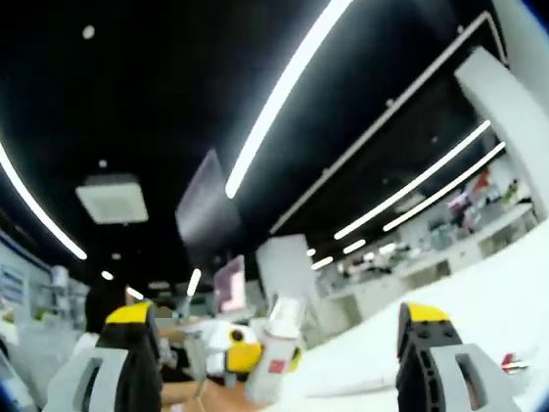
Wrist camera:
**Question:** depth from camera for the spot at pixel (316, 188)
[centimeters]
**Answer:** 355.0 centimeters

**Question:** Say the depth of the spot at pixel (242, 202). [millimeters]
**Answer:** 3575 millimeters

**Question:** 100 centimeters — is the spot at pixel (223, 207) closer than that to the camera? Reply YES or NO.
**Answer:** YES

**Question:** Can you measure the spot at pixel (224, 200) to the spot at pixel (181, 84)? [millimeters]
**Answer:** 1633 millimeters

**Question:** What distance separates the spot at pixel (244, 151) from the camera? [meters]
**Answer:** 2.273 meters

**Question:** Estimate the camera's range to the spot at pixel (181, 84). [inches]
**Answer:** 65.3 inches

